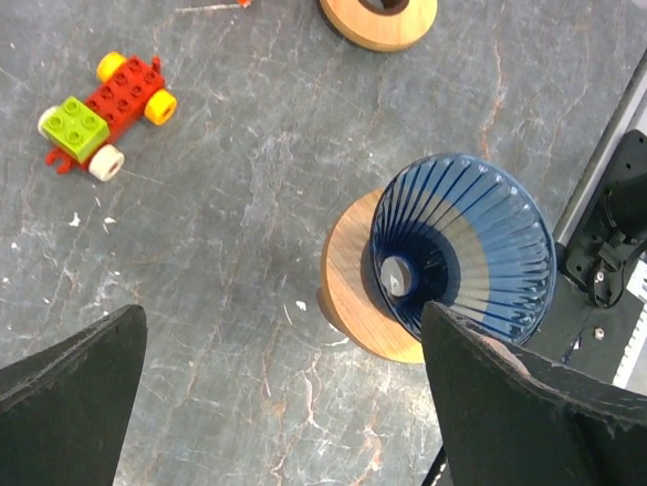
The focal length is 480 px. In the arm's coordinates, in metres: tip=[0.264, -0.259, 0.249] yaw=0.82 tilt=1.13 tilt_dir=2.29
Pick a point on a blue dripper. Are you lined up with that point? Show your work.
Blue dripper: pixel (462, 247)
Where the gripper would land if lowered vertically: (220, 349)
Error right in the image ≈ 0.121 m
Error up in the image ≈ 0.049 m
Image right, in the arm's axes = (cos(yaw), sin(yaw)) = (cos(0.82), sin(0.82)) = (0.682, 0.731)
Image up, in the arm's axes = (-sin(yaw), cos(yaw)) = (-0.731, 0.682)
Move = error right × image right + error up × image up = 0.121 × (0.682, 0.731) + 0.049 × (-0.731, 0.682) = (0.047, 0.122) m
New position = tip + move = (0.264, -0.259) + (0.047, 0.122) = (0.311, -0.137) m
Distance to move = √(0.047² + 0.122²) = 0.131 m
Lined up (within 0.02 m)? 0.131 ≥ 0.02, so no
